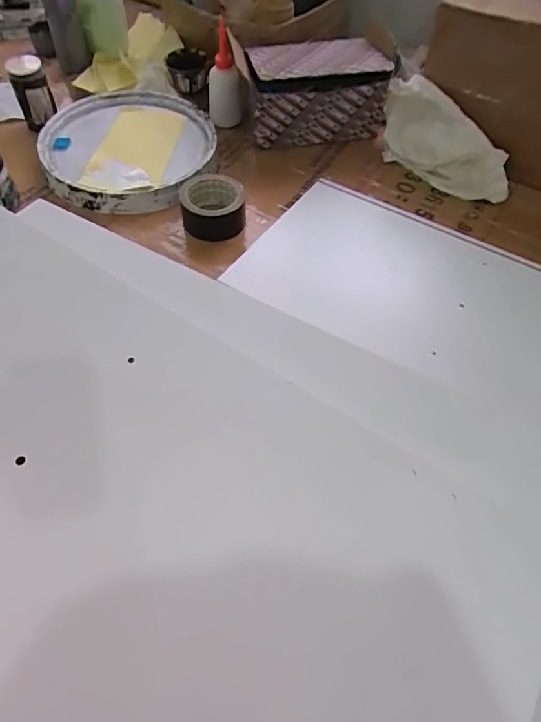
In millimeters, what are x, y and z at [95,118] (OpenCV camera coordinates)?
(-297, -412, 793)

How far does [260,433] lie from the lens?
31.3cm

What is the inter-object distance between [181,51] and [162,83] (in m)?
0.083

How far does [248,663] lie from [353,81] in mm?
808

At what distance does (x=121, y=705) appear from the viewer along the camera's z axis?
22.9cm

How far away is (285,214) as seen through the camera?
0.712m

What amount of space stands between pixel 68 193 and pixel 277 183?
13.35 inches

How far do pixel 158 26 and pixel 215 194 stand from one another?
491 millimetres

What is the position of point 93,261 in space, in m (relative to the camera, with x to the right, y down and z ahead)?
(-0.150, -0.084, 0.394)

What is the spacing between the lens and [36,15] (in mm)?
926

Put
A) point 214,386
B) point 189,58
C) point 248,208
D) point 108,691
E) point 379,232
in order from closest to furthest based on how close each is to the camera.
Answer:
1. point 108,691
2. point 214,386
3. point 379,232
4. point 248,208
5. point 189,58

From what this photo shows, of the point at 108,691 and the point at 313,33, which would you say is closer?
the point at 108,691

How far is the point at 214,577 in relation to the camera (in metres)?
0.261

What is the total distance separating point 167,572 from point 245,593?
4.5 centimetres

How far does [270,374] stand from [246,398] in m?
0.027

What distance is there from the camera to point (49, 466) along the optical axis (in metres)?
0.295

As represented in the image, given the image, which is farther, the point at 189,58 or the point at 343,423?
the point at 189,58

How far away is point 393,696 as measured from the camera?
9.25 inches

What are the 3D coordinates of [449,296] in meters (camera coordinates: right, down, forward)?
(0.241, -0.088, 0.631)

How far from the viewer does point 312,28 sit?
876 millimetres

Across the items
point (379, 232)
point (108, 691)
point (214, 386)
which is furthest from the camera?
point (379, 232)

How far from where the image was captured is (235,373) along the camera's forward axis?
33.6 cm

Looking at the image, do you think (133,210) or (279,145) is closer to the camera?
(133,210)
